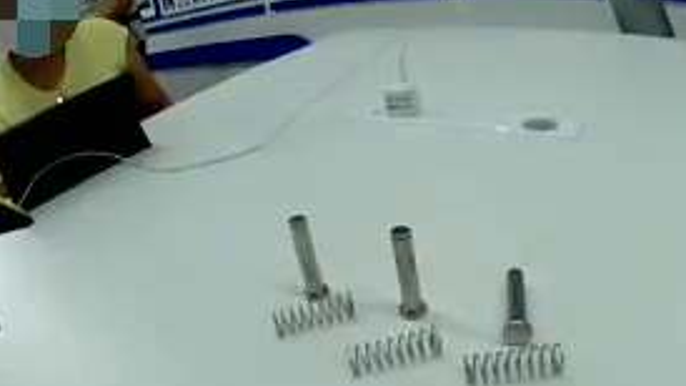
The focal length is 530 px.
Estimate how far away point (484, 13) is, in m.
2.275
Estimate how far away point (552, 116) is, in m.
0.585
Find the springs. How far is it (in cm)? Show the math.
Position in the image: (396, 352)
Endpoints: (350, 363), (442, 340)
Size in the image = √((442 − 350)² + (363 − 340)²) = 95 px
Real size ≈ 5.4 cm
Distance = focal length × real size / size in the image = 530 × 5.4 / 95 = 30.1 cm
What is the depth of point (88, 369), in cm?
30.6
